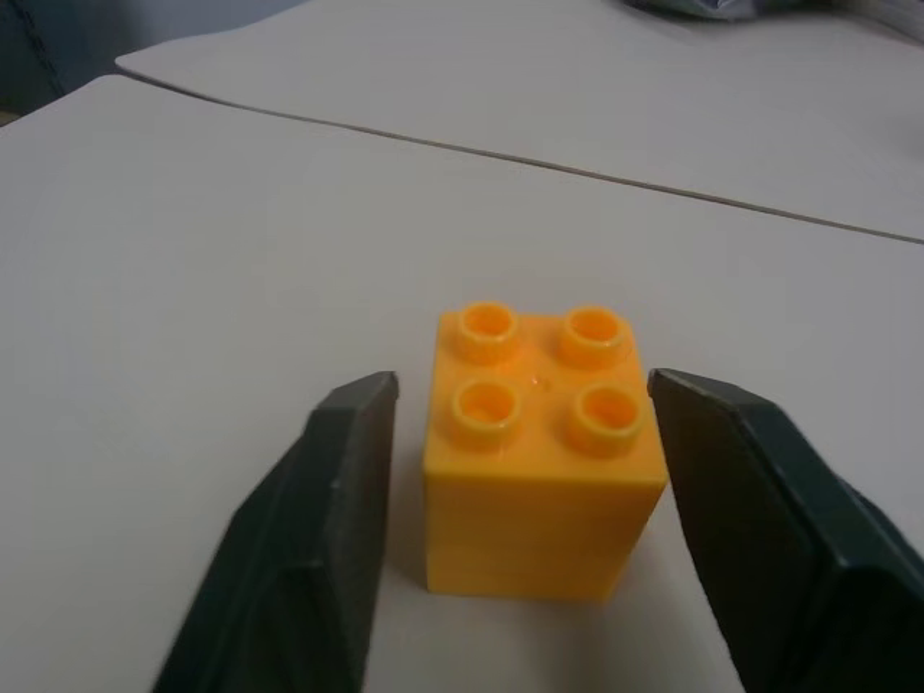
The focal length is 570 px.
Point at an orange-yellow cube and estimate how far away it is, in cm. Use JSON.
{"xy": [546, 472], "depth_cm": 7.6}
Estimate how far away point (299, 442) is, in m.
0.07
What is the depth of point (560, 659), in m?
0.09
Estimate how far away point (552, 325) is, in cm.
9.9
